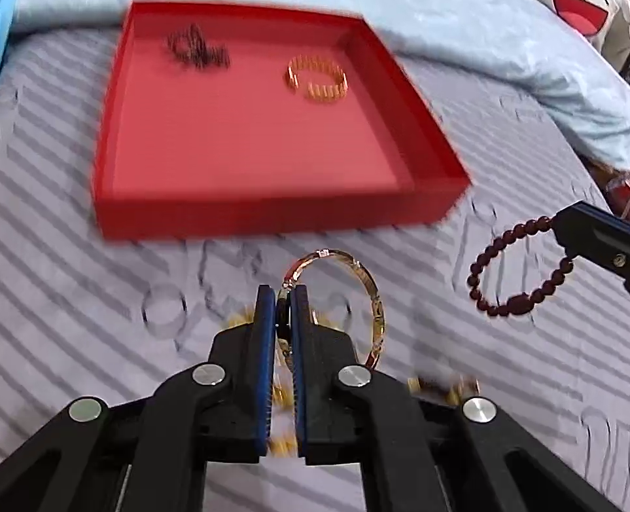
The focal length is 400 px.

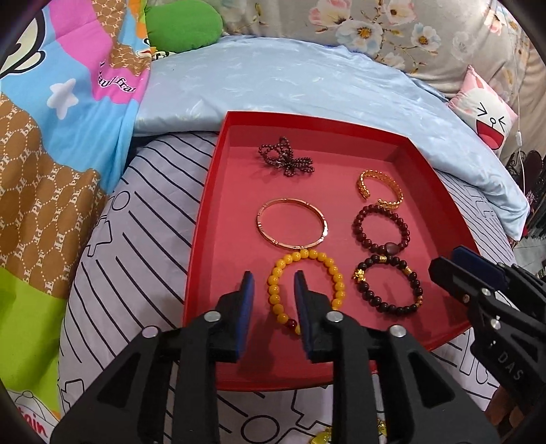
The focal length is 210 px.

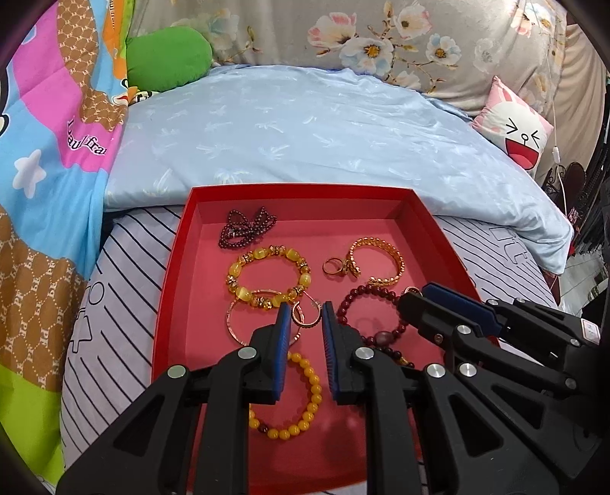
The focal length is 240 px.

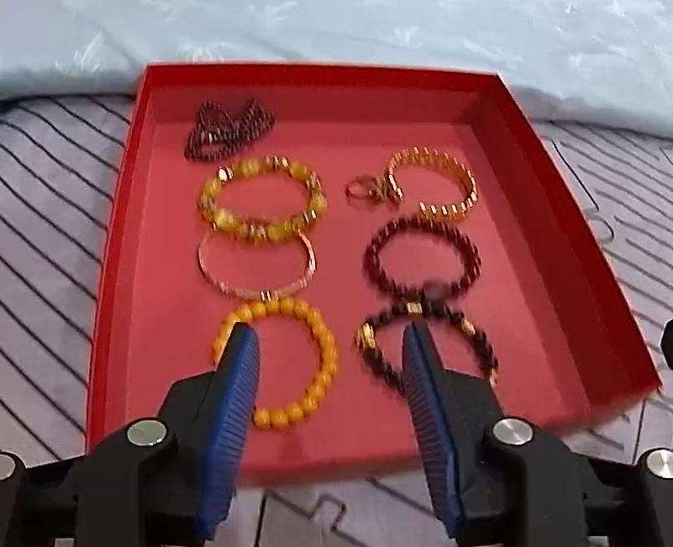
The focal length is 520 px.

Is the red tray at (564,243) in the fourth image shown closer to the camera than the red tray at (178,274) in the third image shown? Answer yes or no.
no

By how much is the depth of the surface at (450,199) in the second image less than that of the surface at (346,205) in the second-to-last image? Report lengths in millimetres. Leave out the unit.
85

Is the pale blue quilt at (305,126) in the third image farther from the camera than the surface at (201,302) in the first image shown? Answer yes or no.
yes

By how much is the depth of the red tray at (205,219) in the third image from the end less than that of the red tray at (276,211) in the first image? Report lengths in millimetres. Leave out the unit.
96

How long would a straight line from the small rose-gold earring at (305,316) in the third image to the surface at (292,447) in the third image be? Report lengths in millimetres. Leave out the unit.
107

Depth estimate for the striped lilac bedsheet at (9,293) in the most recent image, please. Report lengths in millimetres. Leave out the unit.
236

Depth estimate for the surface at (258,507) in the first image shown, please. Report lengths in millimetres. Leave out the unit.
177

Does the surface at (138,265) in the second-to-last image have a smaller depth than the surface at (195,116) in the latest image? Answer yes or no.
yes

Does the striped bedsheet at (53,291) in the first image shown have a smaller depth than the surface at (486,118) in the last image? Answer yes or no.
yes

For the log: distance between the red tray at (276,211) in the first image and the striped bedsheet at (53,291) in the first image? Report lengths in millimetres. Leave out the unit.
141

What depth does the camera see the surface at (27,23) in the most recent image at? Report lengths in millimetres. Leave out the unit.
309

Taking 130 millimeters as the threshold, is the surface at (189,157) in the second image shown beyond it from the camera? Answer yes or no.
yes

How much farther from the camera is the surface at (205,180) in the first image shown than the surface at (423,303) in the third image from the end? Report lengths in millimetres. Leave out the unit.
120

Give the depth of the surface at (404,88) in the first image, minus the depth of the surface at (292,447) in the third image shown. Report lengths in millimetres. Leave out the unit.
205

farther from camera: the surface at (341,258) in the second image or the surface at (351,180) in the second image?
surface at (351,180) in the second image

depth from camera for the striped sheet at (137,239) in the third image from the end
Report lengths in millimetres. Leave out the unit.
156

